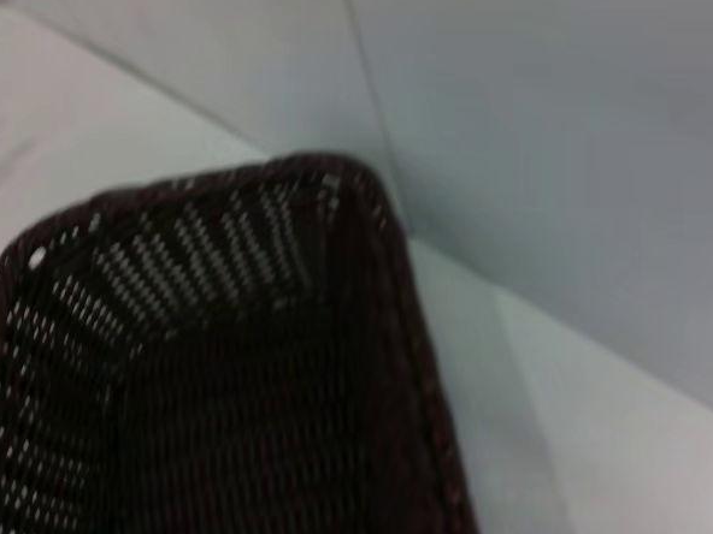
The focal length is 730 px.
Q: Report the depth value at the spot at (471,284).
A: about 42 centimeters
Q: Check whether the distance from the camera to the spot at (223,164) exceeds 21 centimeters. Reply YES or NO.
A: YES
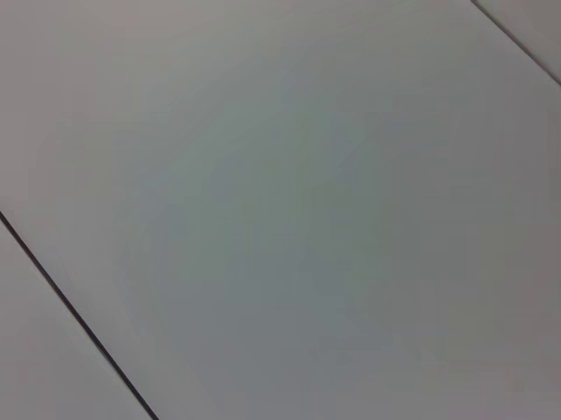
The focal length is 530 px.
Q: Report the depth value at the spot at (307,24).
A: about 41 centimeters
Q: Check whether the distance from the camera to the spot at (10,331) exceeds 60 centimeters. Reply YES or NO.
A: NO
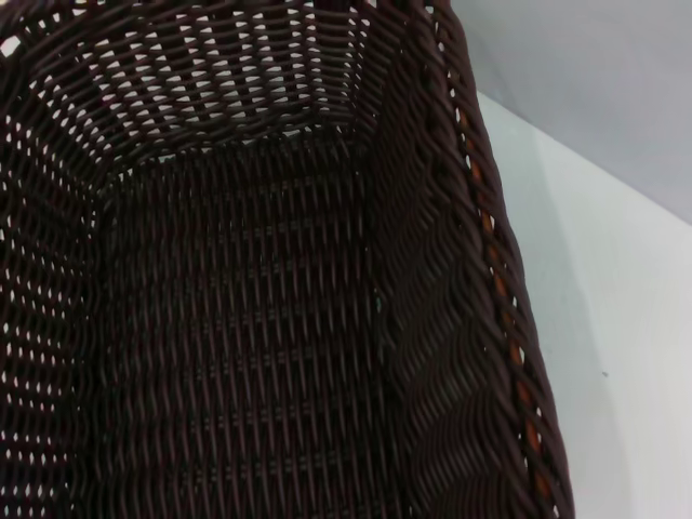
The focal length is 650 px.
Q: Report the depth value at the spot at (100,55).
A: about 30 centimeters
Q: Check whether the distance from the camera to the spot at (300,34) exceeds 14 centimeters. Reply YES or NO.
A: YES
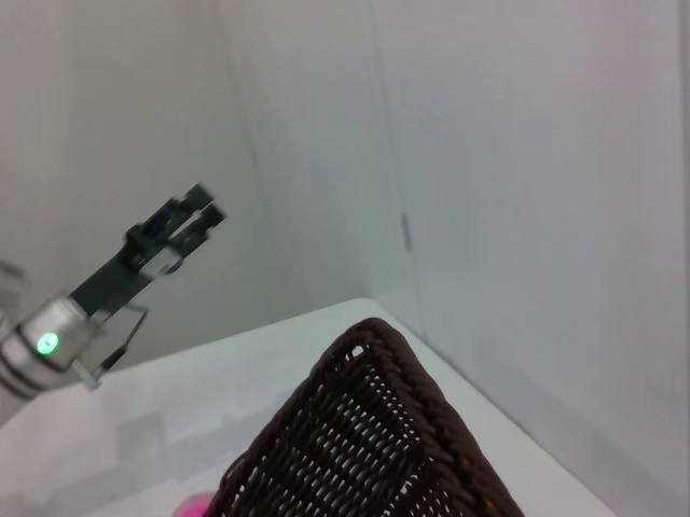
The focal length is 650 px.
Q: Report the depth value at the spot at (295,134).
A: about 98 centimeters
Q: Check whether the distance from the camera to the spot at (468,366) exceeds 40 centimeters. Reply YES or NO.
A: YES
